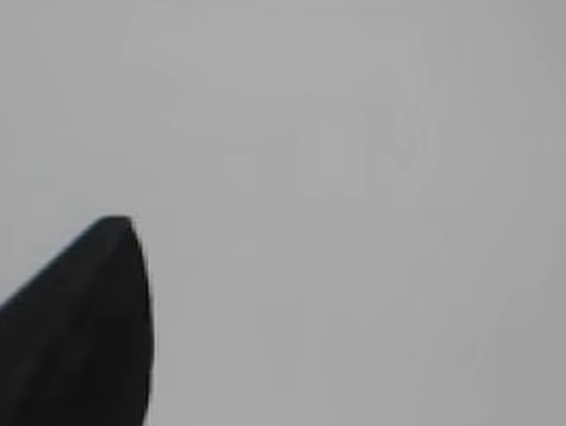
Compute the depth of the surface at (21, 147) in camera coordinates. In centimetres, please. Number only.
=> 31.0
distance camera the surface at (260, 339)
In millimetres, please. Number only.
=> 254
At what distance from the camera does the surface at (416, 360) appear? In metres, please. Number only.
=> 0.246
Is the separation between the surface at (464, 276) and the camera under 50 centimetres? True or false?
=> True.
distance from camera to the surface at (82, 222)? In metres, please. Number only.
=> 0.286
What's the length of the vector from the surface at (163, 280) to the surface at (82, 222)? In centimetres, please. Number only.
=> 3.3
